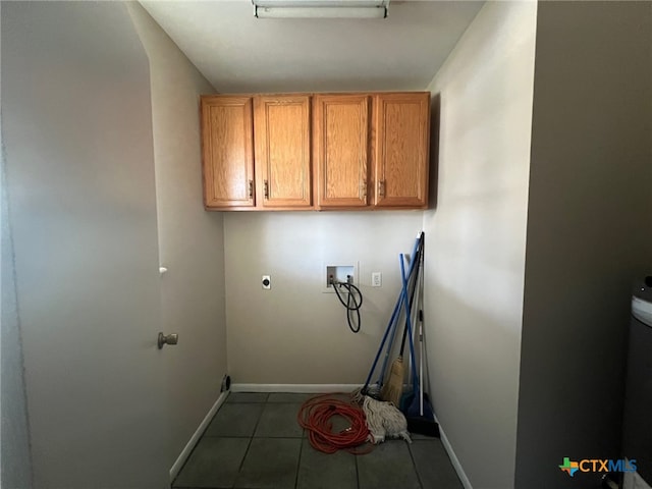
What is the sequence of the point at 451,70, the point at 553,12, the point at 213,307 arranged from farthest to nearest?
the point at 213,307 → the point at 451,70 → the point at 553,12

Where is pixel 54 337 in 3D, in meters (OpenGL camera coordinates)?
(-0.60, -0.21, -0.59)

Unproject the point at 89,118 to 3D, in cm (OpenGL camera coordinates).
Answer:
(-62, 33, -70)

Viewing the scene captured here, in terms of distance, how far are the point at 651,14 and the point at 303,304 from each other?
2326mm

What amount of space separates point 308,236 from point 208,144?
3.34 feet

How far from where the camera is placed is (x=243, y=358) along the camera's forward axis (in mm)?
2328

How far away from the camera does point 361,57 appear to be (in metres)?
1.63

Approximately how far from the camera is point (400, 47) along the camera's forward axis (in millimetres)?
1545

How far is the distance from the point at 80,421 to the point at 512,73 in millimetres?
1789

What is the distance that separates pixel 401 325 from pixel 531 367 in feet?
4.15

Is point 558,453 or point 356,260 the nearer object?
point 558,453

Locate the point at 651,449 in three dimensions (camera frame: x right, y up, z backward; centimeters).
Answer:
(96, -61, -79)

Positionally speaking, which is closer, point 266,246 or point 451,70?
point 451,70

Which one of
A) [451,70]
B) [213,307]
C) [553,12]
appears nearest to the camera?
[553,12]

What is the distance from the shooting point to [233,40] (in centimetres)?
148

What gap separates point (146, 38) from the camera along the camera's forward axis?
129 cm

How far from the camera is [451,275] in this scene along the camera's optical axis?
1.65 metres

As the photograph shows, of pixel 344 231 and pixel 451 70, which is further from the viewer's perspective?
pixel 344 231

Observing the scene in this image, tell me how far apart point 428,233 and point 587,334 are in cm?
117

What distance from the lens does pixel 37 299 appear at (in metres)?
0.55

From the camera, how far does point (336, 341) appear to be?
7.57 ft

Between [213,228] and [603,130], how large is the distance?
87.3 inches

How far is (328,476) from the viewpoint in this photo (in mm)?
1542
